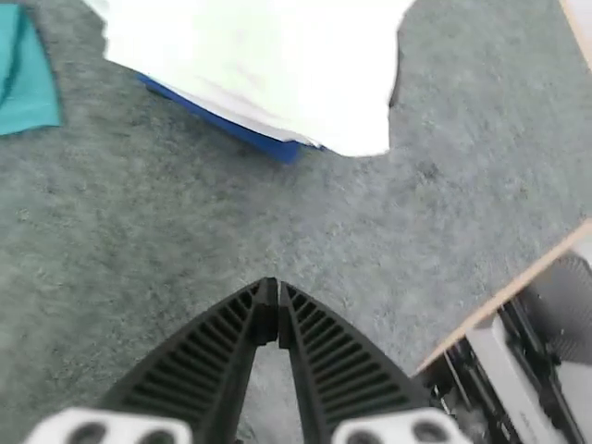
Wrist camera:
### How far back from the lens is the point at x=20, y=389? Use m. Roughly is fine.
About 0.20 m.

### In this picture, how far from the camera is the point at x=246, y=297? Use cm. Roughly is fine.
About 12 cm.

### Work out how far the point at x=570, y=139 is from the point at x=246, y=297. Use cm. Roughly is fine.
About 31 cm.

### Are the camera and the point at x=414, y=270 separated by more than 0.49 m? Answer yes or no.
No.

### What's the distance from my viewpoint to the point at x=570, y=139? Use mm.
About 324 mm.

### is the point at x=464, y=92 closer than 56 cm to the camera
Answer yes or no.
Yes.

